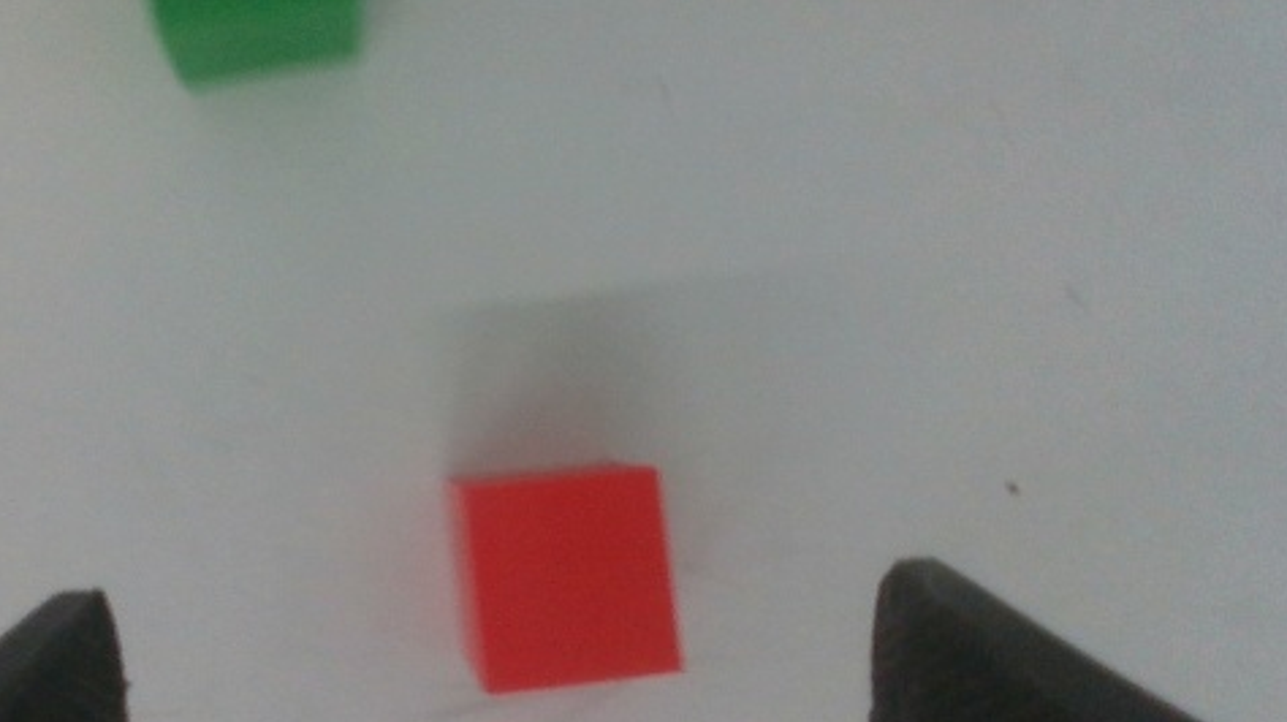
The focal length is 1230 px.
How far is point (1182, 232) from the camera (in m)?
0.362
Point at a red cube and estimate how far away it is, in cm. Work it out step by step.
Location: (563, 536)
Edges: (556, 474), (576, 682)
Apparent size = √((576 - 556)² + (682 - 474)²) = 209 px
Real size ≈ 4.4 cm
Depth = focal length × real size / apparent size = 1230 × 4.4 / 209 = 25.9 cm
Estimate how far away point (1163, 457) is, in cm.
35.6
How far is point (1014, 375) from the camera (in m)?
0.354
